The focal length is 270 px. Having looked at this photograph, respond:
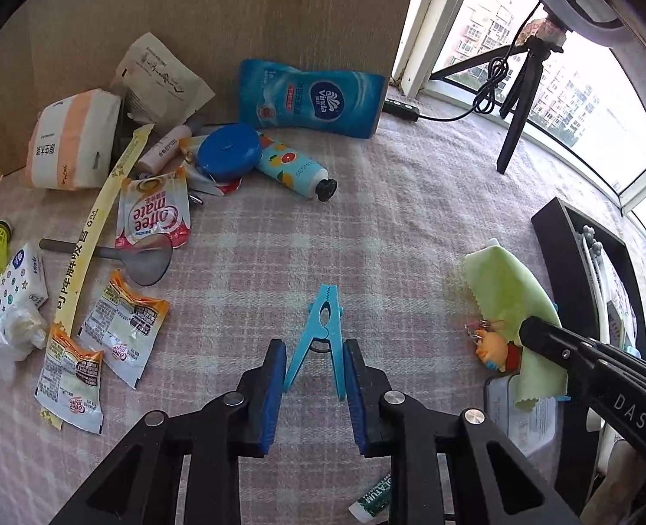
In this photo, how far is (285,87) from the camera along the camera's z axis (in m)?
0.188

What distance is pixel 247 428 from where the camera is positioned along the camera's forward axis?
0.217 ft

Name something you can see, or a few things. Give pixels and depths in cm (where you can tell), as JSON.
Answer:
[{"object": "spoon", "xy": [145, 261], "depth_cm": 14.7}, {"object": "blue clothes peg", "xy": [321, 330], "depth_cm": 11.7}, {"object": "tissue pack", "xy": [72, 144]}, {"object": "blue tape measure", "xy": [230, 150], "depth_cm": 17.5}, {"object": "hand cream tube", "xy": [293, 168], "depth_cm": 17.8}]

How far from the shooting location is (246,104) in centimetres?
19.5

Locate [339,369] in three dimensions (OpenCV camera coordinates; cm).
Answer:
(0.8, 4.8, 11.3)

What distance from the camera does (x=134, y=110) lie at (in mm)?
166

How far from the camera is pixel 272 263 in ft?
0.542

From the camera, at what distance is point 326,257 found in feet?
0.568

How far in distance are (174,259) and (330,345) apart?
11.5cm

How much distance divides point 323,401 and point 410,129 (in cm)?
27.2

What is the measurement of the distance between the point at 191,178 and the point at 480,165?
0.973 ft

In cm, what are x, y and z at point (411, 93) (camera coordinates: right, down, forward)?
(11.8, -22.6, 28.9)

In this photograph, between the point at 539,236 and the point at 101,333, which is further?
the point at 539,236

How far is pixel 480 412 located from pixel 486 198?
236 millimetres

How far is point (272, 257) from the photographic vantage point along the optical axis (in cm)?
16.7

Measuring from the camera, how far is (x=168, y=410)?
0.116 meters

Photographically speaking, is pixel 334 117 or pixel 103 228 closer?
pixel 103 228
